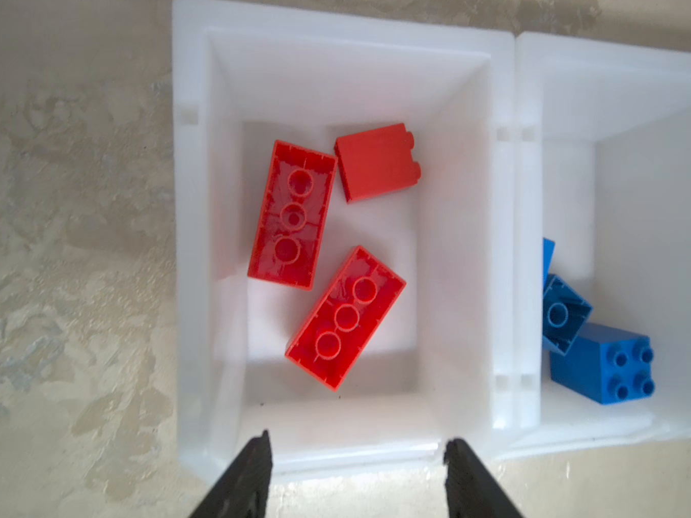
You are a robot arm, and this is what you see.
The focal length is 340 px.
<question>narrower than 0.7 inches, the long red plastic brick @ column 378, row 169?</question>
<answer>No.</answer>
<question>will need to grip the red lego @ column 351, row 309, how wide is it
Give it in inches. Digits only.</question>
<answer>1.2</answer>
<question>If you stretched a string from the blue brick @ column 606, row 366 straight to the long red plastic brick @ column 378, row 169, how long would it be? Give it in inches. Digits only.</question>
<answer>6.1</answer>
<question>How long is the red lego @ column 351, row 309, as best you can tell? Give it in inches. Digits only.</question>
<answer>2.5</answer>
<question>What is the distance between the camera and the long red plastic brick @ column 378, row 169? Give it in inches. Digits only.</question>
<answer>7.1</answer>
